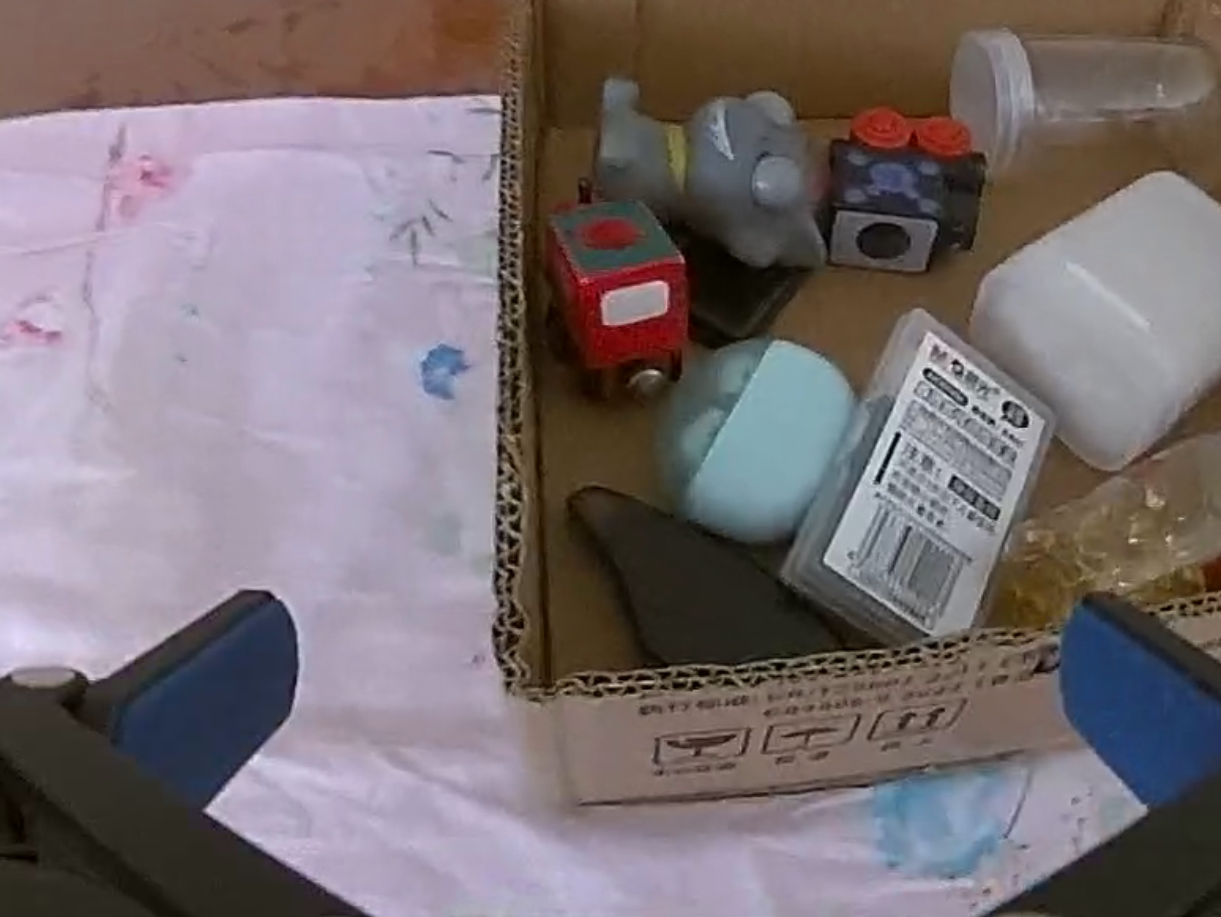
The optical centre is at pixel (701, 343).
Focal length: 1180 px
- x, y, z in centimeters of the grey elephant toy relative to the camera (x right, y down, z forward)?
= (2.0, -4.1, 33.5)
